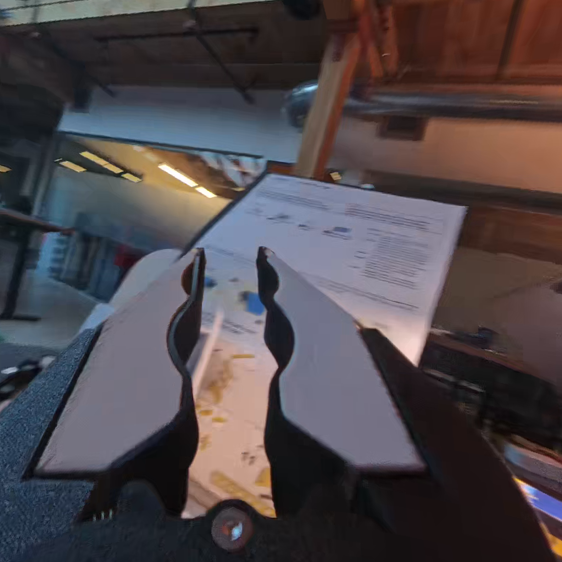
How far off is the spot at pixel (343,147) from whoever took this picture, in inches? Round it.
160
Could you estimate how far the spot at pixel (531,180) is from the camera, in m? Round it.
3.52
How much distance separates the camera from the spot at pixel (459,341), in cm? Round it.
147
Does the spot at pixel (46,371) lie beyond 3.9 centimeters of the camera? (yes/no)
yes
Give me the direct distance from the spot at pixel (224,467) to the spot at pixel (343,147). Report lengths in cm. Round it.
413
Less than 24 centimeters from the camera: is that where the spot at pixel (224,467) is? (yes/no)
no
